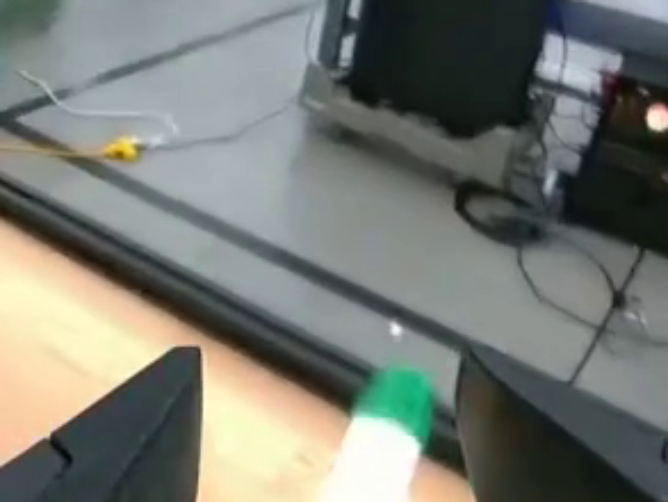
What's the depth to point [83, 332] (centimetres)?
The camera is 38.1 cm from point [83, 332].
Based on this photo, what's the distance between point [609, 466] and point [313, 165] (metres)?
I'd say 2.301 m.
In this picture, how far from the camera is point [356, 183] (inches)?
I'd estimate 90.8 in.
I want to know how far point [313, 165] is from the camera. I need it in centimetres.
Around 235.2 cm.
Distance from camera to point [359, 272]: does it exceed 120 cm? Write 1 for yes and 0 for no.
1
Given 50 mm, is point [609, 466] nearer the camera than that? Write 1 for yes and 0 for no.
0
